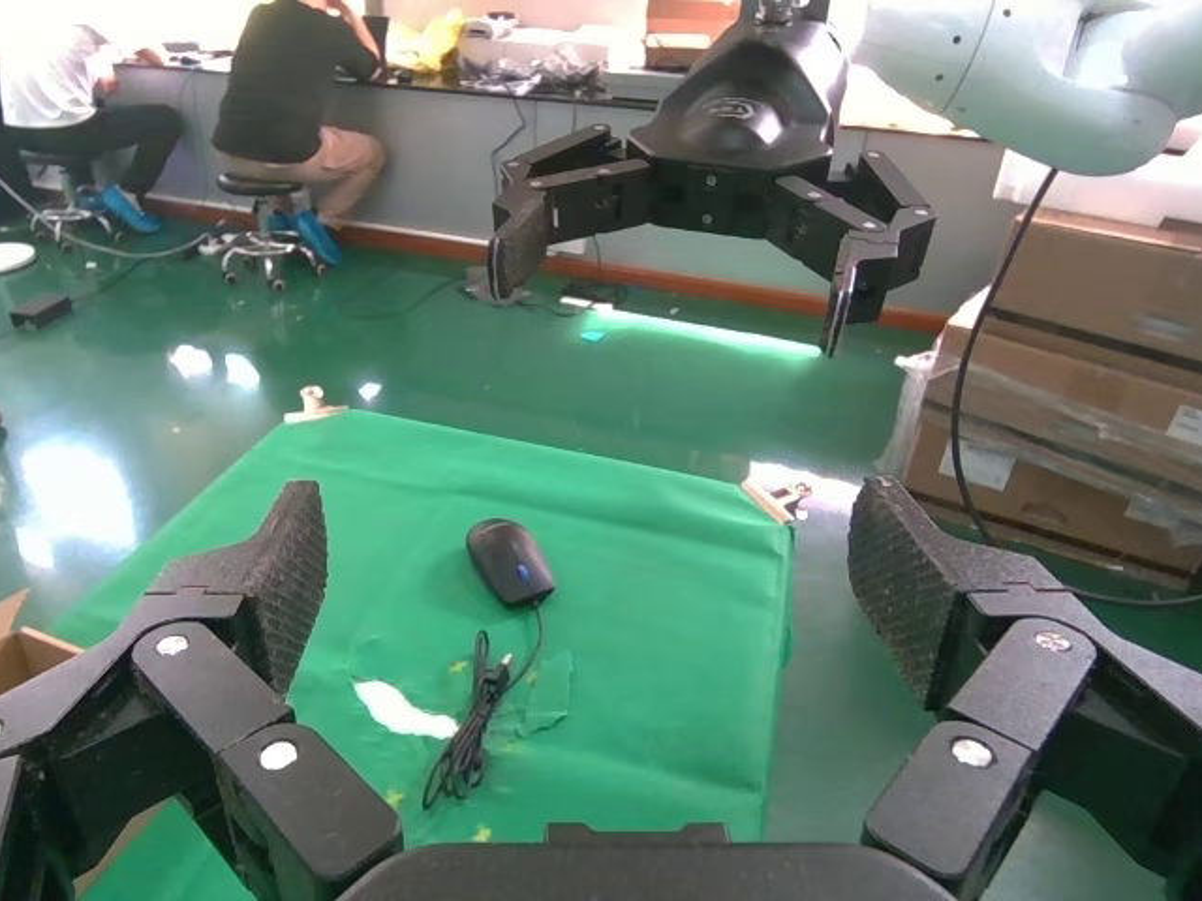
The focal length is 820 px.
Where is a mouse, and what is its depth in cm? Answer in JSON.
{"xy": [508, 560], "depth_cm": 73.0}
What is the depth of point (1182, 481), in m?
1.701
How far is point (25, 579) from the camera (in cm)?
185.1
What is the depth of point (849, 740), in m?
1.534
